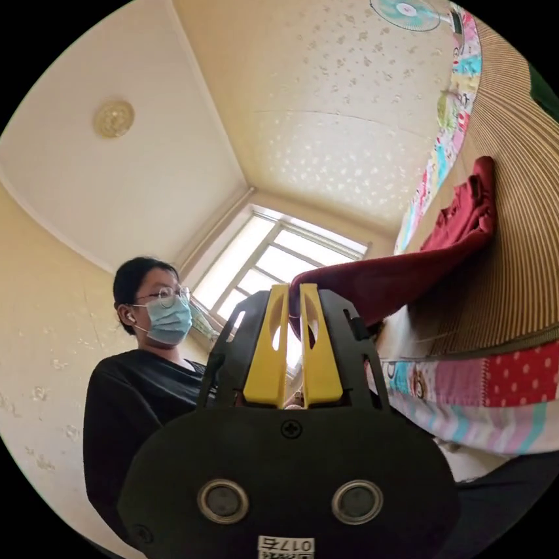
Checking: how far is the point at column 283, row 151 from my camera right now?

2.39 metres

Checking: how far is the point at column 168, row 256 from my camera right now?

3.01 metres

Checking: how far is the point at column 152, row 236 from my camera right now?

2.57 metres

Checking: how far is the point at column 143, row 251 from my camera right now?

2.53 metres

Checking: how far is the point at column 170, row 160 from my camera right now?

2.10 metres

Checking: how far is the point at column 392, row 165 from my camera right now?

1.60 metres

